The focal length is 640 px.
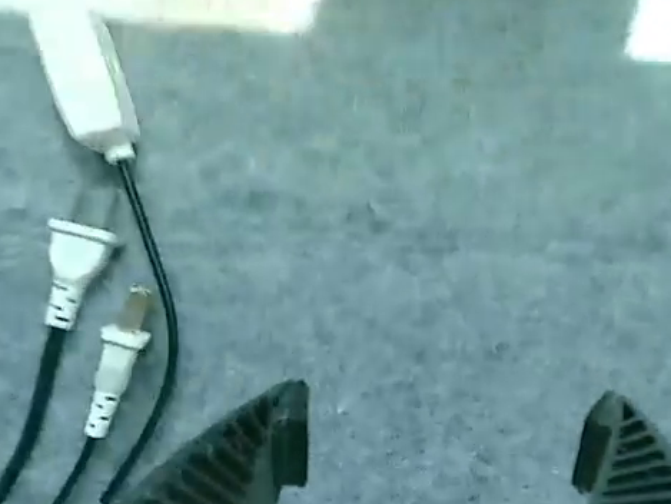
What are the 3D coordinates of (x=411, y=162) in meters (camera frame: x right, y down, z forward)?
(0.031, -0.037, 0.267)

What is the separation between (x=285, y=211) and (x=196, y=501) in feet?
0.571

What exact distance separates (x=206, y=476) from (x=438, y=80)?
8.55 inches

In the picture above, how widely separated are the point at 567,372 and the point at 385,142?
0.384ft

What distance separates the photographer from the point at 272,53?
277mm

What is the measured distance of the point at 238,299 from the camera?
0.816 ft

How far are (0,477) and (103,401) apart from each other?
4.6 centimetres

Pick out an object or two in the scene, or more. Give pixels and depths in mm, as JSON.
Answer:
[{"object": "adapter", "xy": [85, 76], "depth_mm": 240}]

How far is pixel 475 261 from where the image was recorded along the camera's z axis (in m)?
0.257

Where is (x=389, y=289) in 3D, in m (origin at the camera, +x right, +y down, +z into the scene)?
(0.021, 0.015, 0.252)

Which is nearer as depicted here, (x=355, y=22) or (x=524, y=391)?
(x=524, y=391)

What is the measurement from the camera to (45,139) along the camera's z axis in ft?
0.863

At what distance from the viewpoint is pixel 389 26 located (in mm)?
283

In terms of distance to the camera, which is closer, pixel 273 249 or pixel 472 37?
pixel 273 249

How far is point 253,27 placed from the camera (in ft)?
0.920

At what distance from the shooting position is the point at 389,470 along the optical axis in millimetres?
234

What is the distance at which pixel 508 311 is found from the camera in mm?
252
